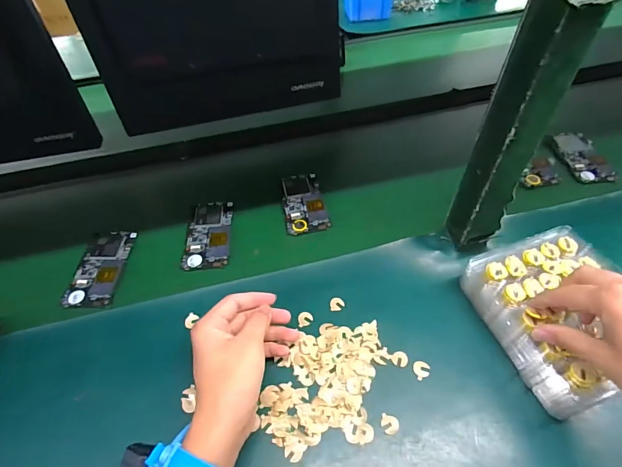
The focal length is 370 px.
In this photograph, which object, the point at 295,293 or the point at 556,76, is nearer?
the point at 556,76

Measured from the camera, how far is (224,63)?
572 millimetres

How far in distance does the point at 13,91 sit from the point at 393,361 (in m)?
0.656

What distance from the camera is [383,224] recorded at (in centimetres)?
56.0

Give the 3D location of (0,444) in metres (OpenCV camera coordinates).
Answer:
(-0.315, 0.213, 0.380)

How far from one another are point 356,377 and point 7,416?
1.201 feet

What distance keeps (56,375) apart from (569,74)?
1.911 feet

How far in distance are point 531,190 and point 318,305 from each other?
39.6 centimetres

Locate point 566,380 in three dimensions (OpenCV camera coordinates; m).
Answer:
(0.240, 0.138, 0.352)

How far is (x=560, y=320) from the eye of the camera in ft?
1.282

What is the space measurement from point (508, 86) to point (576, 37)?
0.201 feet

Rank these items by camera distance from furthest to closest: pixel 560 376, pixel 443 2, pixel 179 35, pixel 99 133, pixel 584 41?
1. pixel 443 2
2. pixel 99 133
3. pixel 179 35
4. pixel 560 376
5. pixel 584 41

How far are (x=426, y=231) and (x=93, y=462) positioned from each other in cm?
48.9

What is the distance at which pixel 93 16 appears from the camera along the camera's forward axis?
497mm

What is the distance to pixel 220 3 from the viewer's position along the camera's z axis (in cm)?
52.2

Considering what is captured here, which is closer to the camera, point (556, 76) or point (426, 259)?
point (556, 76)

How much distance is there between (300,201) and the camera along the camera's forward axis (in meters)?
0.586

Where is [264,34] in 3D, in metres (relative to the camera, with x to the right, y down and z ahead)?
(-0.071, -0.304, 0.574)

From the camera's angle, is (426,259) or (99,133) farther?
(99,133)

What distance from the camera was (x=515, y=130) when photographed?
0.349 meters

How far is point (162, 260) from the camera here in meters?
0.525

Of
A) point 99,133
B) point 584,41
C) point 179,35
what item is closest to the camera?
point 584,41

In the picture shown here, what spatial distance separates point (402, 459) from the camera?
0.363 m
